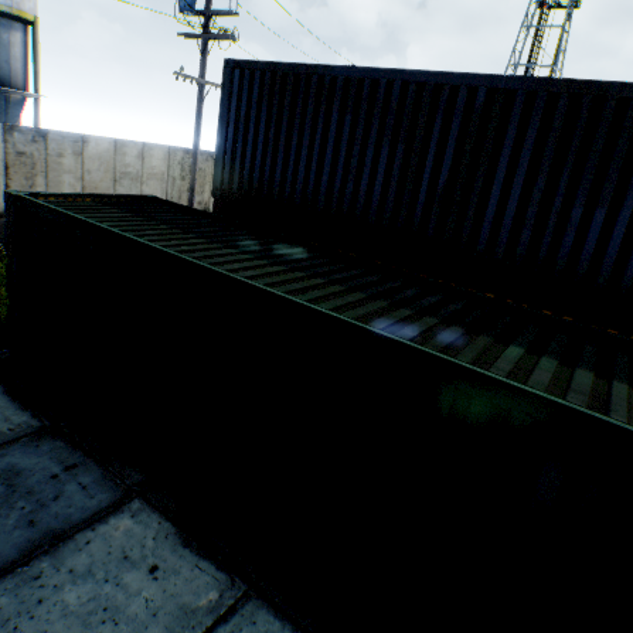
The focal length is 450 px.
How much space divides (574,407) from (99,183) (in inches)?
716

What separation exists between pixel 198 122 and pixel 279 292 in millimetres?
12289

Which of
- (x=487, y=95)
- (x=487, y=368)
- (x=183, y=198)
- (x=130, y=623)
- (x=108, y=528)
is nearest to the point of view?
(x=487, y=368)

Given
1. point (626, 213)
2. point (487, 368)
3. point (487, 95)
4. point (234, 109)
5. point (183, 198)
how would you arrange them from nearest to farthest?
1. point (487, 368)
2. point (626, 213)
3. point (487, 95)
4. point (234, 109)
5. point (183, 198)

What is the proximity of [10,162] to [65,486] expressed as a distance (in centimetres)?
1316

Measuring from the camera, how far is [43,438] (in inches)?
260

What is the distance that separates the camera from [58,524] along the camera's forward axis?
535 centimetres

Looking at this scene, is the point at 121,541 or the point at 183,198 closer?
the point at 121,541

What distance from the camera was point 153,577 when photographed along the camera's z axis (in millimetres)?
4922

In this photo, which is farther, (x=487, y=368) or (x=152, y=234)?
(x=152, y=234)

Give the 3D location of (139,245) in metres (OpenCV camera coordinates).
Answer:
(-2.15, -0.90, 5.58)

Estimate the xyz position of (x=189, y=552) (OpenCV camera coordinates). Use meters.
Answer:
(-1.38, 2.55, 5.24)

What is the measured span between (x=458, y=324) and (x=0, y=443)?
6148 millimetres

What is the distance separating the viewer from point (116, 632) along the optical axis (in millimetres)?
4384

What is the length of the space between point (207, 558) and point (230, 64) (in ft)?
30.0

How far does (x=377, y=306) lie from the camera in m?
4.95

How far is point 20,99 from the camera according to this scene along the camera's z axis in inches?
1163

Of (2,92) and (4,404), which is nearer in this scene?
(4,404)

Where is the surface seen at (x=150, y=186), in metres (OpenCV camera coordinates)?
(-6.92, -5.56, 18.95)

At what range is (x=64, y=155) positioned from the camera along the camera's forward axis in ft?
52.0

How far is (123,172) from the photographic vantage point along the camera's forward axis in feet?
58.4

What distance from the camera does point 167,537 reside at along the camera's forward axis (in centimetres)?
539

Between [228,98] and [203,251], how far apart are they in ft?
17.4
